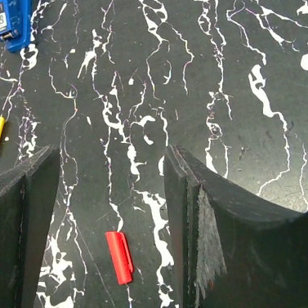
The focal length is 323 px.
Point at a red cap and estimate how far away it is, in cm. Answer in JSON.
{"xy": [120, 256], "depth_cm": 26.2}
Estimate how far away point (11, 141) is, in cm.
35.7
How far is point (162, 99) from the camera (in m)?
0.315
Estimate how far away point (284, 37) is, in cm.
29.7
